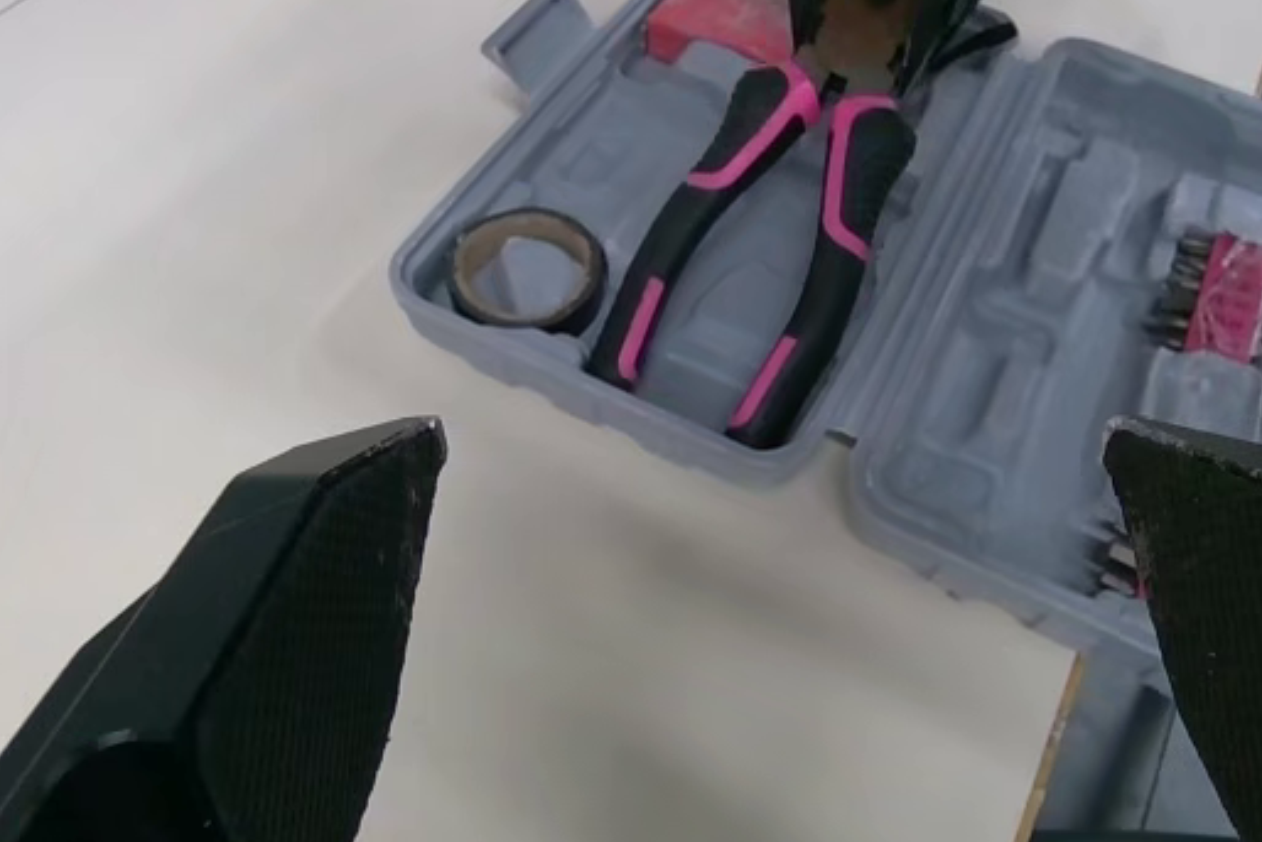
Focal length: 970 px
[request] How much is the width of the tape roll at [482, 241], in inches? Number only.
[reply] 1.7
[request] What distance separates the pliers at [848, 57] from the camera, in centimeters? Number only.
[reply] 26.3
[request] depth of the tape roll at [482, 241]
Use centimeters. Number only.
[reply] 26.6
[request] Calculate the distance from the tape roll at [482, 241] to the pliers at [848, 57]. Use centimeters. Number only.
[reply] 11.2
